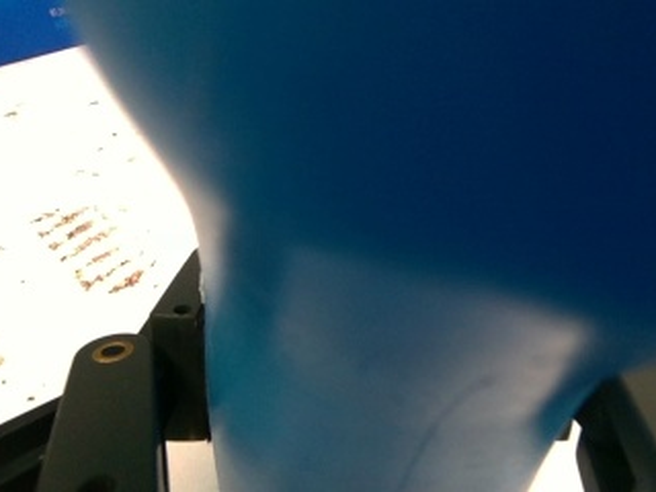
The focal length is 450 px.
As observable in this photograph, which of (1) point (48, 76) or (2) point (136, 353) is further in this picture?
(1) point (48, 76)

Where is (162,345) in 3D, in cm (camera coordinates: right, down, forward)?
(-3.0, 1.8, 7.9)

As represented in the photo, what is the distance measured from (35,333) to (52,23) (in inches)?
11.34

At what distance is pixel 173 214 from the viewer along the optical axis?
21.8cm

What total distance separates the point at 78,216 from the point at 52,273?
0.125ft

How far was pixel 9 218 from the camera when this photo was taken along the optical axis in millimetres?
209

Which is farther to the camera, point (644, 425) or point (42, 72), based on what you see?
point (42, 72)

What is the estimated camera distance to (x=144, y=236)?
20.6 centimetres

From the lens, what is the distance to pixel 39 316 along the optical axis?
170 mm

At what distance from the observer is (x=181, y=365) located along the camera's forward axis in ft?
0.264

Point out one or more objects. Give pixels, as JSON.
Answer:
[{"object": "bottle", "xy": [447, 206]}]

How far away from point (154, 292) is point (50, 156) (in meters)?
0.129

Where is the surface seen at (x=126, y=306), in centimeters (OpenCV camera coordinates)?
(-8.2, 2.5, 17.6)

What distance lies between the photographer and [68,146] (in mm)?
255

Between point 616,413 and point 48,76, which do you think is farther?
point 48,76

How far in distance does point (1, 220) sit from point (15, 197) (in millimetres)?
18

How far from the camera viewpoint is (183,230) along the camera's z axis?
0.690 ft

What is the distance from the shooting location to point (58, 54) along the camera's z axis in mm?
347
